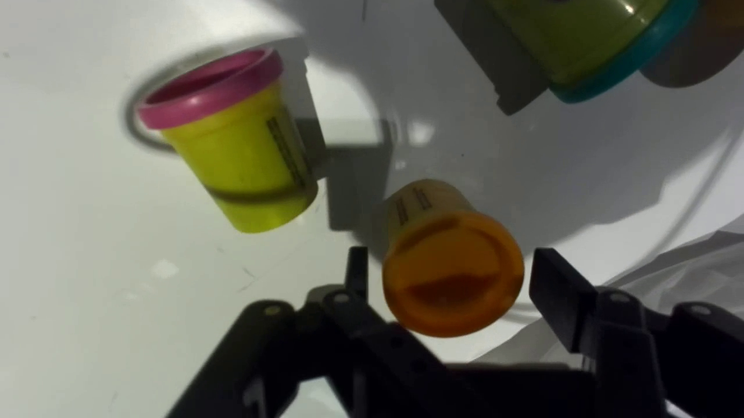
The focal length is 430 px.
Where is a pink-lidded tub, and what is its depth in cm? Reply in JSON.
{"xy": [241, 157], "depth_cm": 14.0}
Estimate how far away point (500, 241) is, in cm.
14.8
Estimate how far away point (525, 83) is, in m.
0.178
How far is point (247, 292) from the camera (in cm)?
21.2
